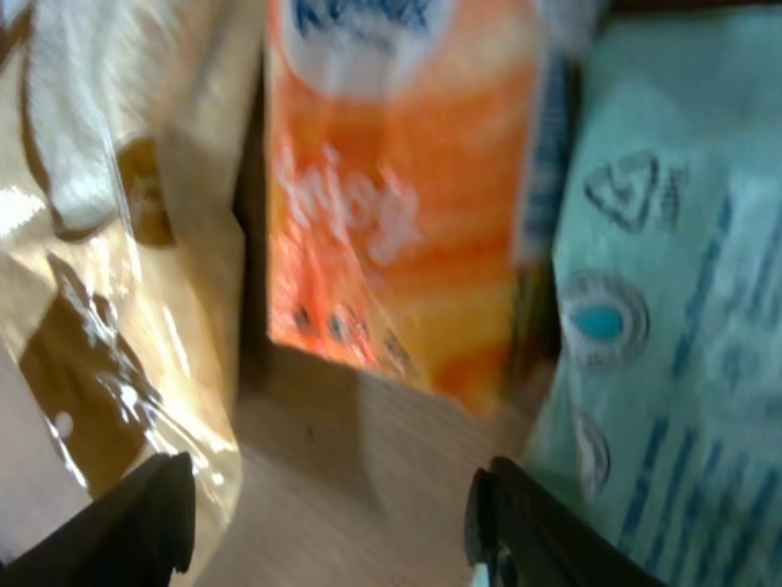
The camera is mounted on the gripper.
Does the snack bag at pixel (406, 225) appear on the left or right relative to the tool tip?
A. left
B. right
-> B. right
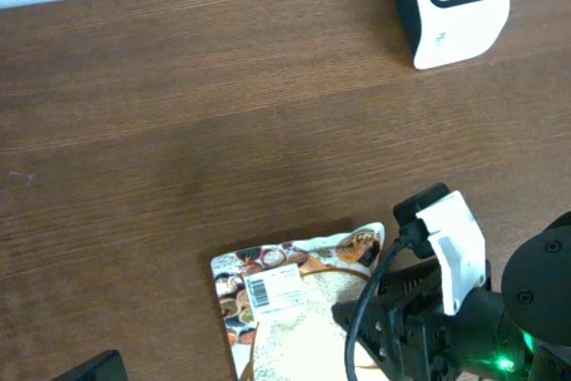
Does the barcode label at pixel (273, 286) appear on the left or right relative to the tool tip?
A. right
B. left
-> B. left
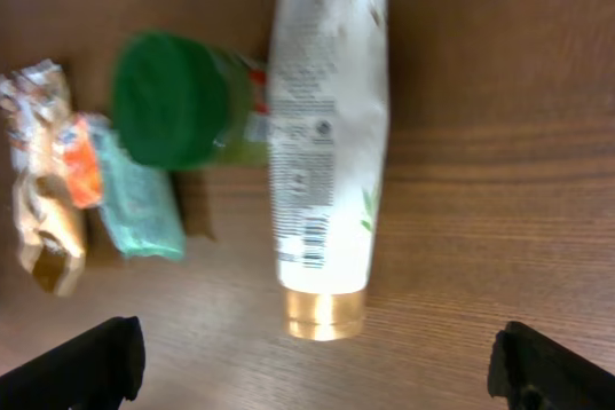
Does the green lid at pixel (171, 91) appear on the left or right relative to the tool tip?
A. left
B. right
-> A. left
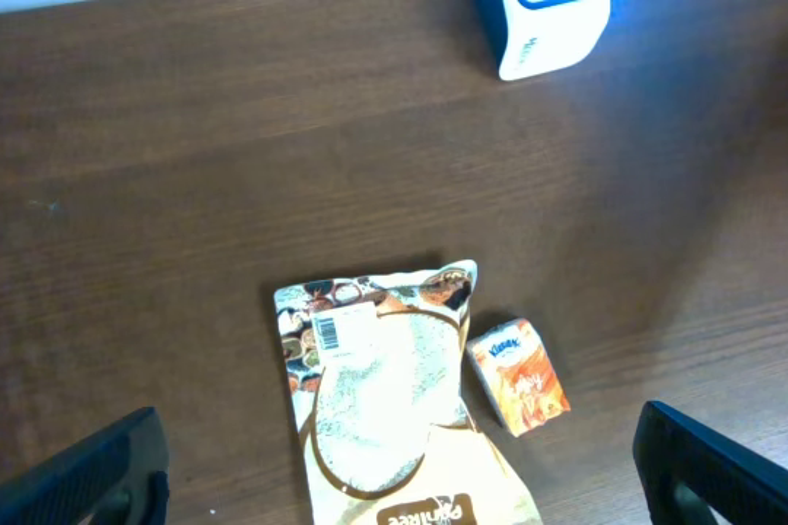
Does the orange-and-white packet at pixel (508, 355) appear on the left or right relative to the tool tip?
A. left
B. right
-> B. right
